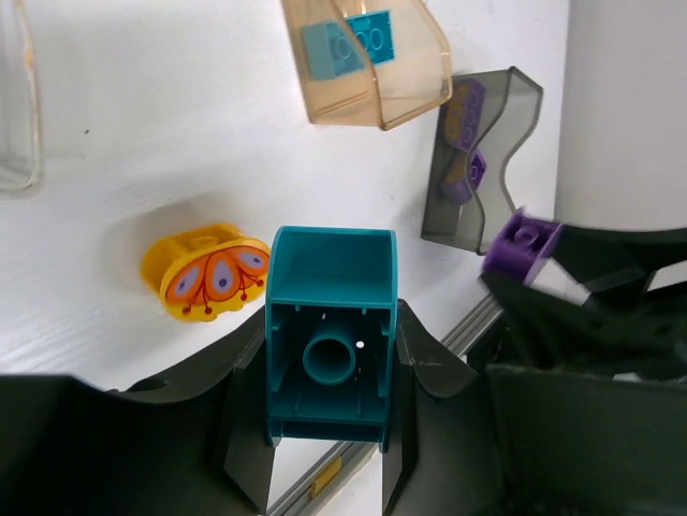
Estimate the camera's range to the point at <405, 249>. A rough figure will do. 397 millimeters.
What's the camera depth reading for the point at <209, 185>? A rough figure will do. 239 millimeters.
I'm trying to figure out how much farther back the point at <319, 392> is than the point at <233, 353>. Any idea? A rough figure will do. 22 millimeters.
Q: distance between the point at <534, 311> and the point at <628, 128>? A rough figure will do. 536 millimeters.
